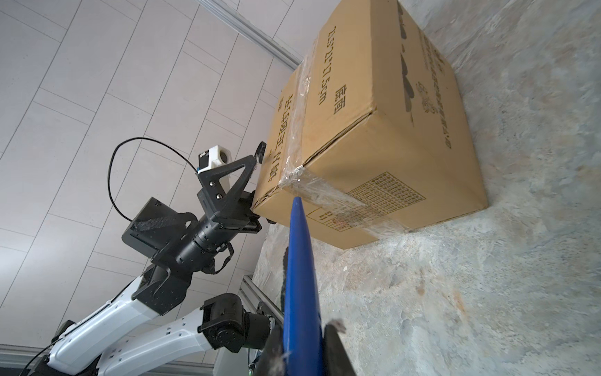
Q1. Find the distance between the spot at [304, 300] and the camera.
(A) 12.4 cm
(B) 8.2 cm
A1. (B) 8.2 cm

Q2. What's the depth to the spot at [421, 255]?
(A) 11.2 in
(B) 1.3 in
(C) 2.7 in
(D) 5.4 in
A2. (A) 11.2 in

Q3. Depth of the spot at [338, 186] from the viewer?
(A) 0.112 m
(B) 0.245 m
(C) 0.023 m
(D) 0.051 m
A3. (B) 0.245 m

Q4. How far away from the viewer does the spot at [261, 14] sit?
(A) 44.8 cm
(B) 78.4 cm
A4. (B) 78.4 cm

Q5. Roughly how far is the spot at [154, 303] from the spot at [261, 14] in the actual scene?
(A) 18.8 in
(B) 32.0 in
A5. (B) 32.0 in

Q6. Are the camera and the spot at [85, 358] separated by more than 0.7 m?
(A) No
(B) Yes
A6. (A) No

